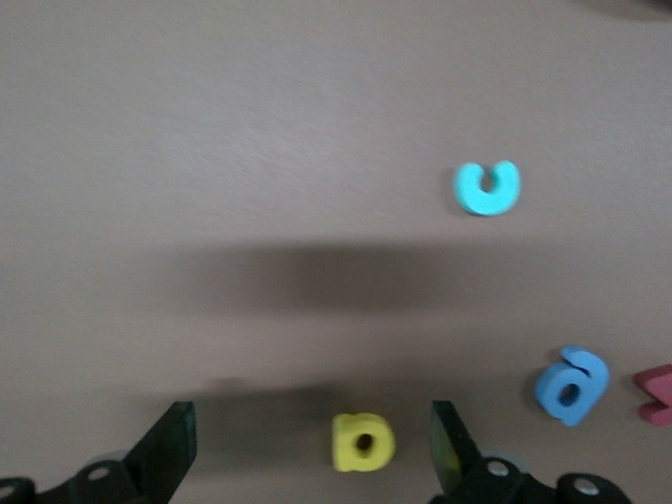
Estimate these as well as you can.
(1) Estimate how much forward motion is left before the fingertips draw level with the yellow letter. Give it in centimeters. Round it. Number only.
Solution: 2
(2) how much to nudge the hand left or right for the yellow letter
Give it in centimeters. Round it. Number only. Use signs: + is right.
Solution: 2
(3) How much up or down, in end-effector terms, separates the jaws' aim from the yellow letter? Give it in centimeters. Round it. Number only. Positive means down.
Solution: 2
